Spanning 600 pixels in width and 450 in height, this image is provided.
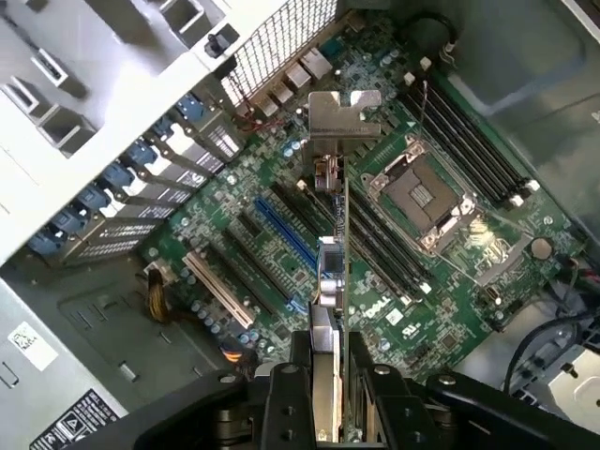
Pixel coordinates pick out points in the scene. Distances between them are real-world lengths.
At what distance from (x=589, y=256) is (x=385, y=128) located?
22.9 cm

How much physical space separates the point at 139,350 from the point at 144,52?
0.911ft

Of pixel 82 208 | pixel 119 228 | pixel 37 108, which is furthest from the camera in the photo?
pixel 37 108

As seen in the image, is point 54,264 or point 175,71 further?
point 54,264

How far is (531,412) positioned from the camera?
84 mm

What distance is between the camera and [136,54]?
13.97 inches

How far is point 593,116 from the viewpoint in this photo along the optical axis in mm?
244

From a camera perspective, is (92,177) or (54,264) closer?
(92,177)

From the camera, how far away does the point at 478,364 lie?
355mm

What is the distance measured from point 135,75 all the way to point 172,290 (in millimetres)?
211

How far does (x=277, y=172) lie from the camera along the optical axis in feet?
1.124

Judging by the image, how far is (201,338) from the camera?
332 mm

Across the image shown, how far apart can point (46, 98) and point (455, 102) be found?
15.19 inches

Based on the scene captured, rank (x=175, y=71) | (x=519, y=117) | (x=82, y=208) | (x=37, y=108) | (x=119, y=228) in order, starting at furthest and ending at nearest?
1. (x=37, y=108)
2. (x=519, y=117)
3. (x=119, y=228)
4. (x=82, y=208)
5. (x=175, y=71)

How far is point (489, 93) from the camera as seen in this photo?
31.4cm

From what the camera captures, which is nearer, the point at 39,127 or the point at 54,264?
the point at 54,264

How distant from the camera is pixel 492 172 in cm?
34.1

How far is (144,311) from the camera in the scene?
0.294 meters

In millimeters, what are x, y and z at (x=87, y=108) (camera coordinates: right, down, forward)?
(-206, -118, 355)

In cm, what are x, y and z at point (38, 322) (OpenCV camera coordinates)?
(-14.2, 5.0, 19.8)

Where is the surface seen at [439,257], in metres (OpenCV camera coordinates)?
(0.130, 0.026, 0.342)

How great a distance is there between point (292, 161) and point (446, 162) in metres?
0.144

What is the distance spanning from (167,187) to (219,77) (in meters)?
0.100
